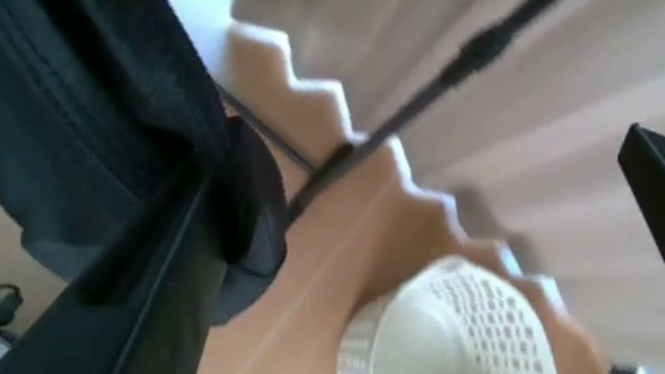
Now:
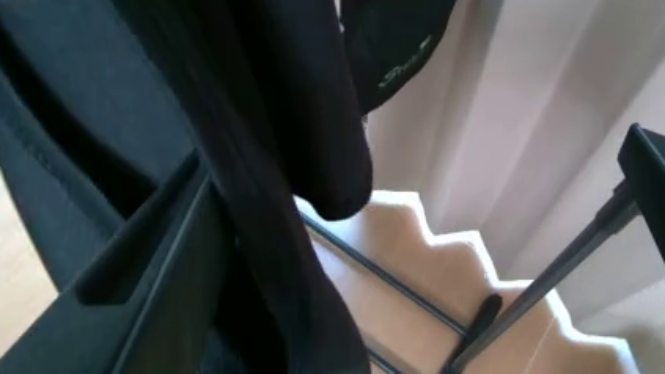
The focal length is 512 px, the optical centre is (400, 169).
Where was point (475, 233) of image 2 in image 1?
[338, 82]
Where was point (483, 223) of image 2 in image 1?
[347, 74]
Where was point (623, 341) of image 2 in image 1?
[451, 197]
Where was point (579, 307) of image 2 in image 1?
[420, 164]
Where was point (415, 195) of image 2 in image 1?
[285, 37]
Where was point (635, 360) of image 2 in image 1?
[458, 213]
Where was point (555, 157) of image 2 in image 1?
[425, 18]
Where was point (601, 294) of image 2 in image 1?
[440, 156]
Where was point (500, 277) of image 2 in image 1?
[354, 128]
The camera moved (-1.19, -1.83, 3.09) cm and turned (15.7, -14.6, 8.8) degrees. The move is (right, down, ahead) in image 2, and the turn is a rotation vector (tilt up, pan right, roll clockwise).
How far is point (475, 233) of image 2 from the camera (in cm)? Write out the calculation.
Same point in image 1: (338, 82)
Lens distortion: small
Without the rotation = (338, 82) rotated by (-15.7, 14.6, -8.8) degrees = (468, 224)
Parallax in y = 224 - 233 = -9 px, too small to triangulate
Estimated depth ≈ 124.6 cm
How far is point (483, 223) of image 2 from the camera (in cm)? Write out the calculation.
Same point in image 1: (347, 74)
Lens distortion: small
Without the rotation = (347, 74) rotated by (-15.7, 14.6, -8.8) degrees = (475, 215)
Parallax in x = 475 - 483 = -8 px, too small to triangulate
Estimated depth ≈ 119.9 cm
